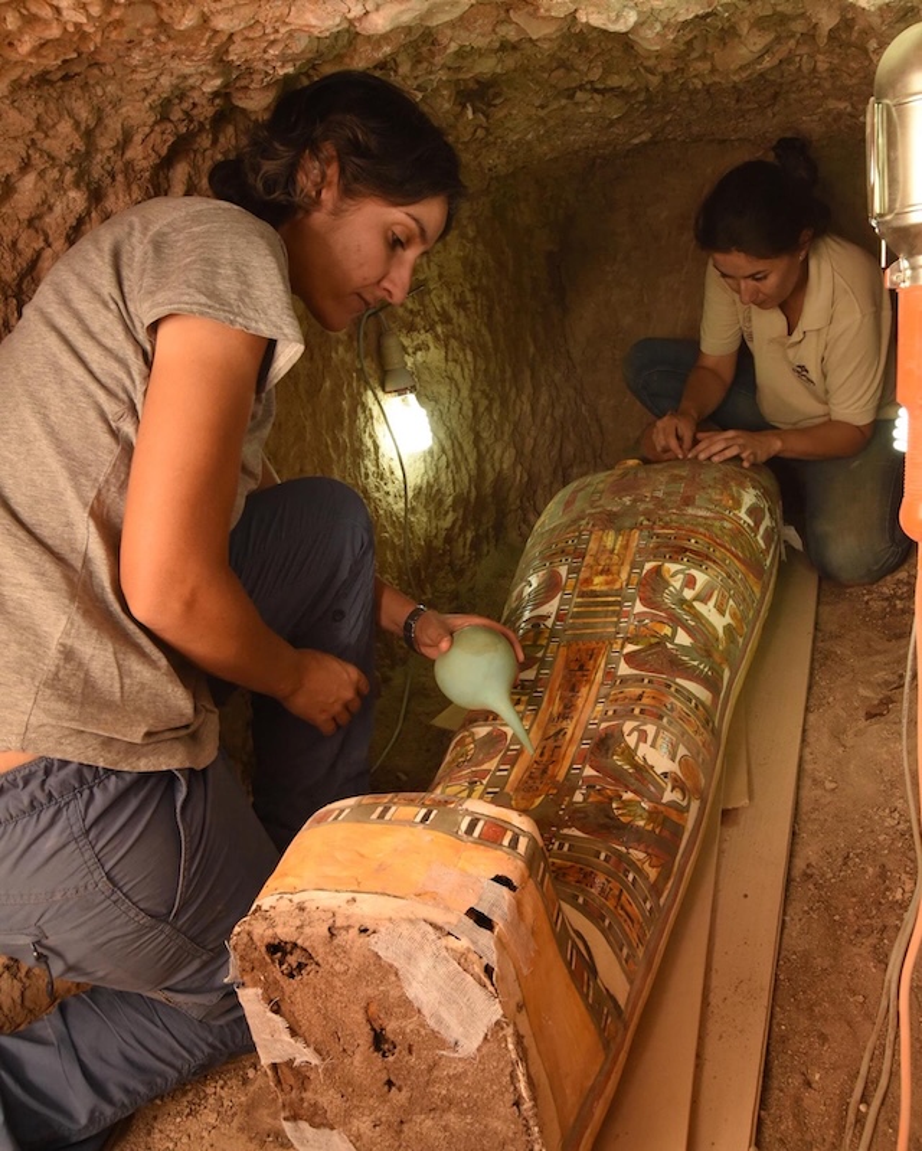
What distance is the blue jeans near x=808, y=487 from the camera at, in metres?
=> roughly 3.371 metres
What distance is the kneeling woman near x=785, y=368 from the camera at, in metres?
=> roughly 3.252 metres
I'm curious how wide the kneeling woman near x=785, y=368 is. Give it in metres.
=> roughly 0.495 metres
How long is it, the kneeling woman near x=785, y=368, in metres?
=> roughly 0.823 metres
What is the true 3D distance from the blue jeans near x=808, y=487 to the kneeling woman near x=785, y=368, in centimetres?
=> roughly 26.6 centimetres
